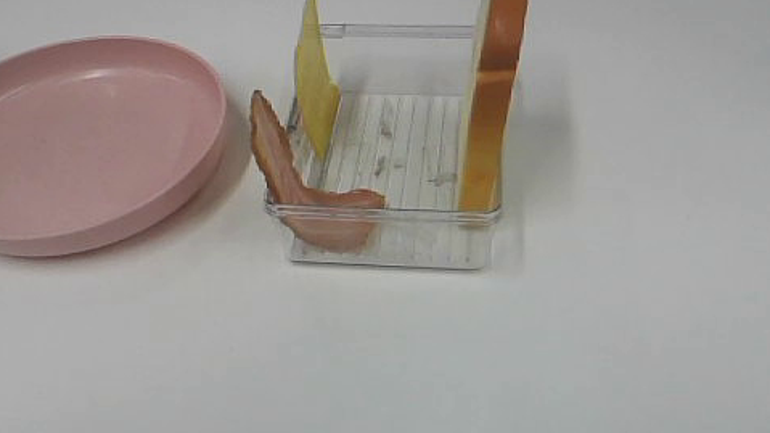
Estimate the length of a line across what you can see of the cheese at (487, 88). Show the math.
Physical size ≈ 2.3 cm
Opposite edges: (468, 86), (511, 92)
Size in pixels = √((511 − 468)² + (92 − 86)²) = 43 px
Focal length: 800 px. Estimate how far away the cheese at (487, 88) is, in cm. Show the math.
Distance = focal length × physical size / size in pixels = 800 × 2.3 / 43 = 42.8 cm
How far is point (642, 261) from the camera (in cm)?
47.0
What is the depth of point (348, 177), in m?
0.53
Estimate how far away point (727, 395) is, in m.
0.41
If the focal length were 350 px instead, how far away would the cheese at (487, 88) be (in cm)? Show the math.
Distance = focal length × physical size / size in pixels = 350 × 2.3 / 43 = 18.7 cm
